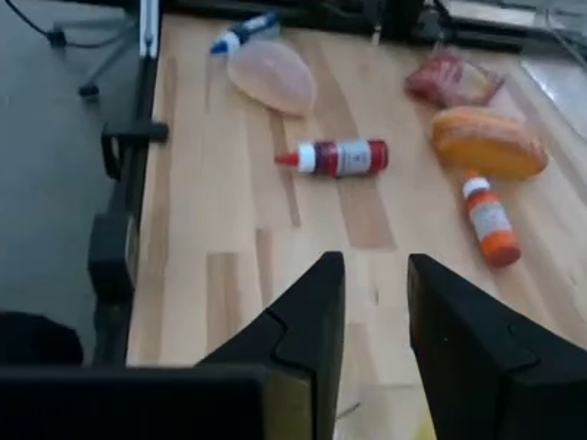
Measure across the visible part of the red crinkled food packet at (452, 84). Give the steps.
Physical size ≈ 10.8 cm
Edge pixels: (419, 68), (488, 101)
Size in the image = √((488 − 419)² + (101 − 68)²) = 76 px
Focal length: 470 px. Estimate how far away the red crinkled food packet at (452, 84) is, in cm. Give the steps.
Distance from the camera = focal length × physical size ÷ size in the image = 470 × 10.8 ÷ 76 = 66.8 cm
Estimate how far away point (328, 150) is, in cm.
48.0
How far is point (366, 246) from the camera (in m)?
0.45
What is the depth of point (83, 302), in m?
1.21
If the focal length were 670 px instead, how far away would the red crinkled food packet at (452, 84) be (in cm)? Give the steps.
Distance from the camera = focal length × physical size ÷ size in the image = 670 × 10.8 ÷ 76 = 95.2 cm
